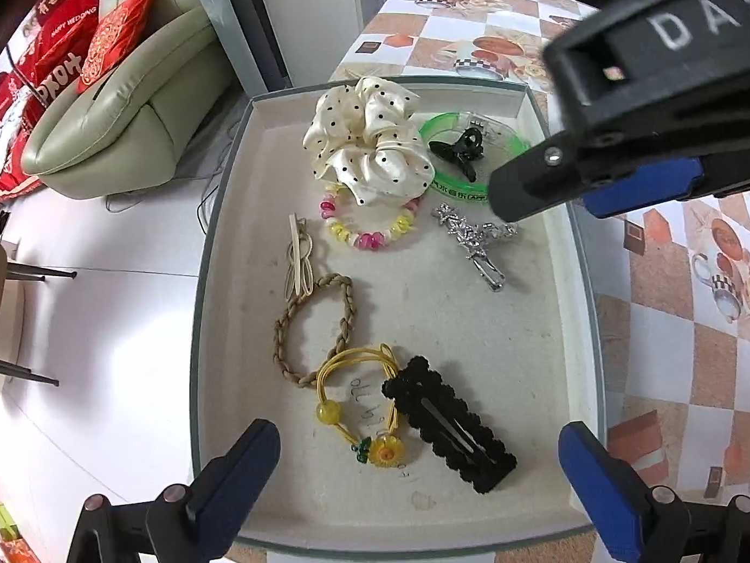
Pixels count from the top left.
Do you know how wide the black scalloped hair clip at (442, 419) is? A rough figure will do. approximately 27 millimetres
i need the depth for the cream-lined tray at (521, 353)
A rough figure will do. approximately 187 millimetres
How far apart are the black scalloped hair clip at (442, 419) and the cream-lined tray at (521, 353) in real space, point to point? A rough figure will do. approximately 60 millimetres
